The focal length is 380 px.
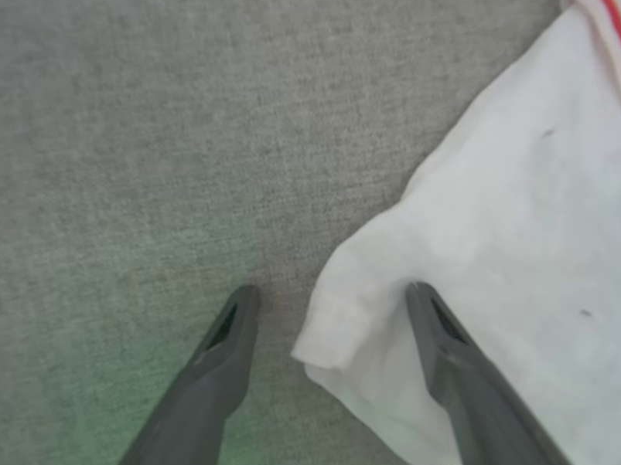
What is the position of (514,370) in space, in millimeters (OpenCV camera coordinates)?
(54, 36, 96)

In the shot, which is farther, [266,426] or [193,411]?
[266,426]

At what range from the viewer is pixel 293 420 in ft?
0.301

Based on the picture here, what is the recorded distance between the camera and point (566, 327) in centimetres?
9.7

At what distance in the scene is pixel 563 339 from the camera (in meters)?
0.097

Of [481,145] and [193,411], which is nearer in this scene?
[193,411]

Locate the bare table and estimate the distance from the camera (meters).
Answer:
[36,162], 0.095 meters

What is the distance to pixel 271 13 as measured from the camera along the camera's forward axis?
3.97 inches

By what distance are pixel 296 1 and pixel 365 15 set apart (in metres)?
0.019

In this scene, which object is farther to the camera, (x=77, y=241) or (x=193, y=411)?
(x=77, y=241)

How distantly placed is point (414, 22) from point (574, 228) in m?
0.071

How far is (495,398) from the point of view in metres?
0.063

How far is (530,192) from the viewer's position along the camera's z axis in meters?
0.098

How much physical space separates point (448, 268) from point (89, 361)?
0.089 m

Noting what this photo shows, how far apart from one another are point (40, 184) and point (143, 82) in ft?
0.115

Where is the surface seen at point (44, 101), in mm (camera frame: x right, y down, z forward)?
(-66, -32, 97)

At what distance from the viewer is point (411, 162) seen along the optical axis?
9.7 centimetres

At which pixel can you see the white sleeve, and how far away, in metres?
(539, 279), 0.098 metres

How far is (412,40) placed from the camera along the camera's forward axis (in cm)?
10.1
